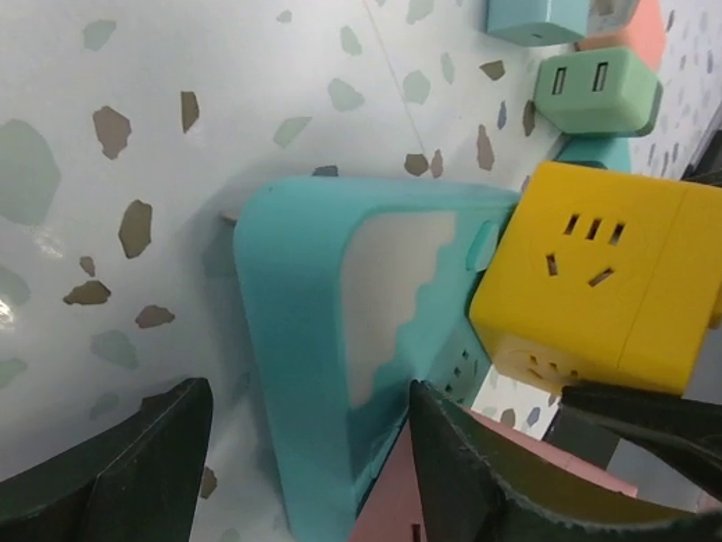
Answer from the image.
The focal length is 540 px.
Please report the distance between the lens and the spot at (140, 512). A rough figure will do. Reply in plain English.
The camera is 91 mm from the spot at (140, 512).
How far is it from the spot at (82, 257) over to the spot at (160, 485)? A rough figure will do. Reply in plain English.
About 55 mm, straight-line.
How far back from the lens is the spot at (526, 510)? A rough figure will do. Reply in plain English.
Maybe 64 mm.
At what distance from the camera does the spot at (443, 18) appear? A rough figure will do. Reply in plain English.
The camera is 201 mm from the spot at (443, 18).
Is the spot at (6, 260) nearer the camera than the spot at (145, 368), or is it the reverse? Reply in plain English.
The spot at (6, 260), it seems.
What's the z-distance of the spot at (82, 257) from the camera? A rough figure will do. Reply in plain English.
That's 121 mm.
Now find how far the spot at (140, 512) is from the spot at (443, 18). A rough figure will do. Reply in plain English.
That's roughly 186 mm.
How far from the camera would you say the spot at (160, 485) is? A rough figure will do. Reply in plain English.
I'd estimate 101 mm.
